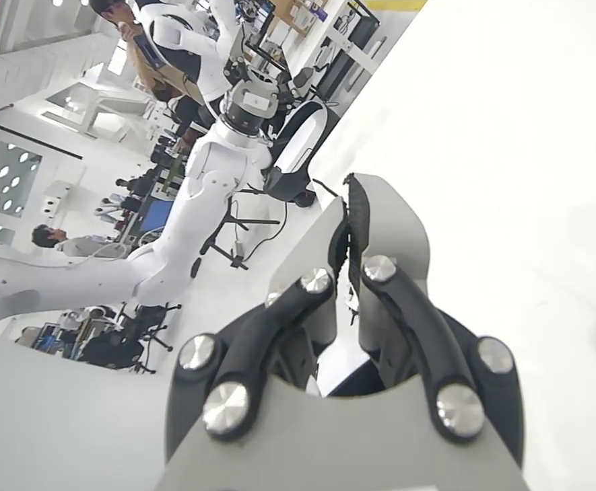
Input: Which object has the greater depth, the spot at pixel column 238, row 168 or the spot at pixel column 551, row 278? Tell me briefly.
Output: That would be the spot at pixel column 238, row 168.
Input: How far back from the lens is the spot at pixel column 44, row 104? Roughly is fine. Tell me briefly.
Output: I'd estimate 500 centimeters.
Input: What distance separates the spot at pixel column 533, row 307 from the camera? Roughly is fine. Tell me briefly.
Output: It's roughly 23 centimeters from the lens.
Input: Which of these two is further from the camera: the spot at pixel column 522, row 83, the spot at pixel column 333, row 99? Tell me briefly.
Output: The spot at pixel column 333, row 99 is further away.
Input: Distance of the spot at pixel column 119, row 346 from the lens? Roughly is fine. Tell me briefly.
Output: I'd say 412 centimeters.
